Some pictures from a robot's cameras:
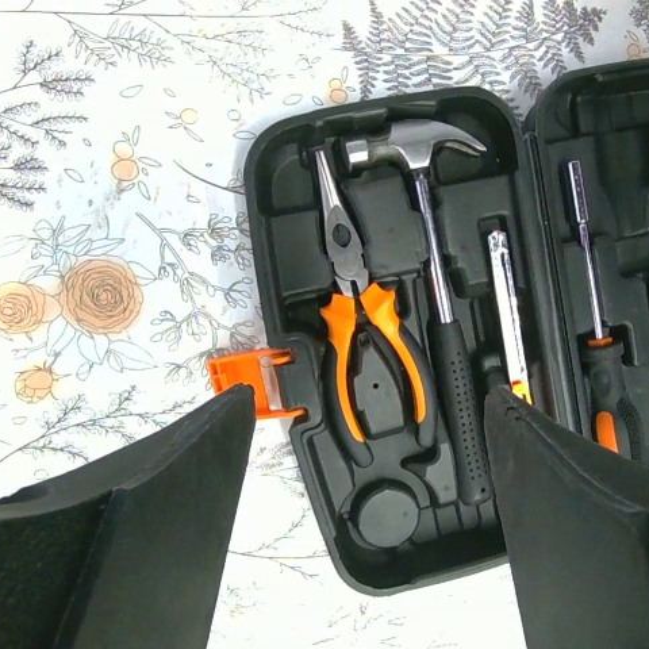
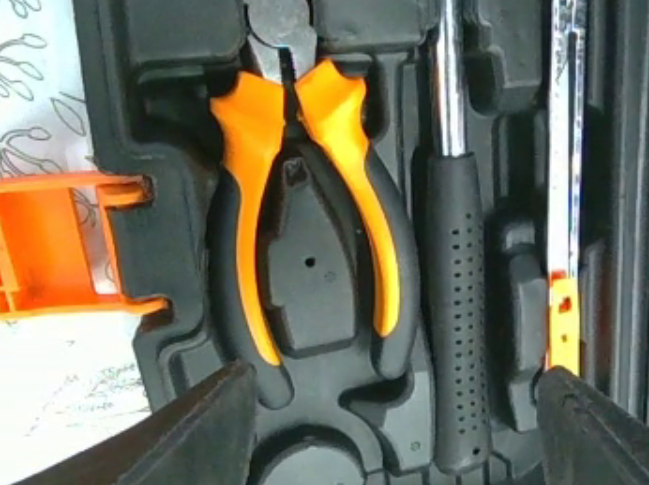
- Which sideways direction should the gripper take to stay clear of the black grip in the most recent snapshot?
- Left
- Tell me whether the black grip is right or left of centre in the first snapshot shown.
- Right
